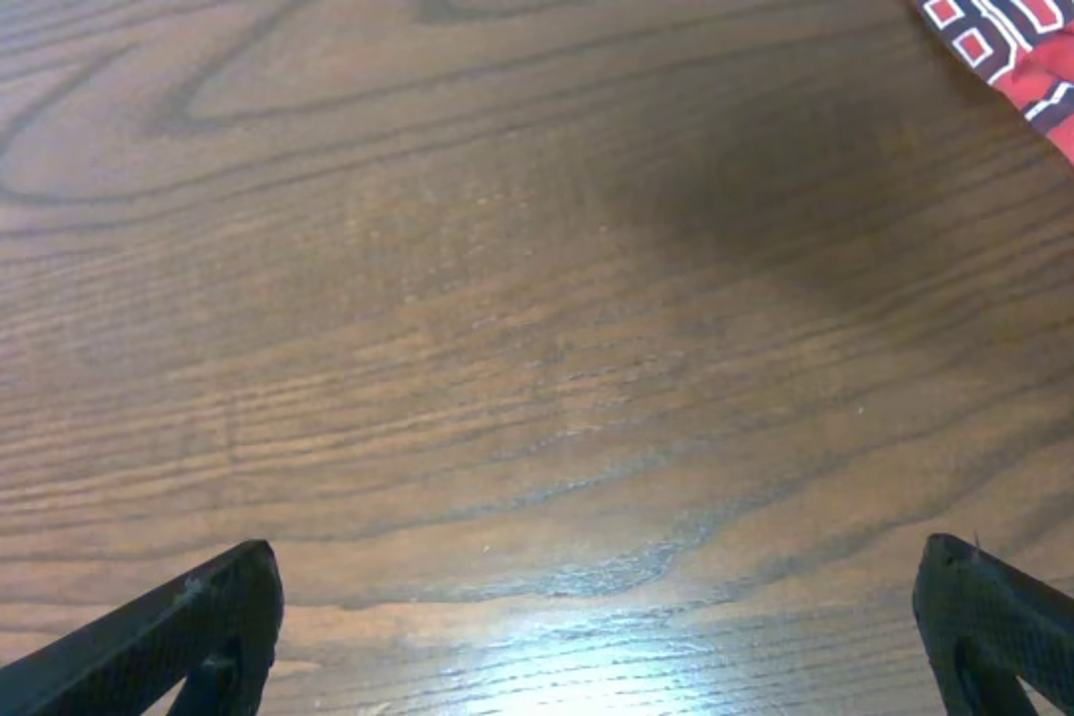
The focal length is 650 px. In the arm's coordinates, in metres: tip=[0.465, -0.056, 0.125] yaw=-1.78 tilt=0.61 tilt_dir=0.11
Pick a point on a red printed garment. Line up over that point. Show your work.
Red printed garment: pixel (1057, 50)
Where the gripper would land: (677, 513)
Error right in the picture ≈ 0.121 m
Error up in the picture ≈ 0.144 m
Picture right, in the arm's axes = (cos(yaw), sin(yaw)) = (cos(-1.78), sin(-1.78)) = (-0.208, -0.978)
Picture up, in the arm's axes = (-sin(yaw), cos(yaw)) = (0.978, -0.208)
Move = error right × picture right + error up × picture up = 0.121 × (-0.208, -0.978) + 0.144 × (0.978, -0.208) = (0.116, -0.148) m
Target = tip + move = (0.465, -0.056) + (0.116, -0.148) = (0.581, -0.204) m
Length of the move = √(0.116² + (-0.148)²) = 0.188 m
Lined up to begin with (within 0.02 m)? 0.188 ≥ 0.02, so no
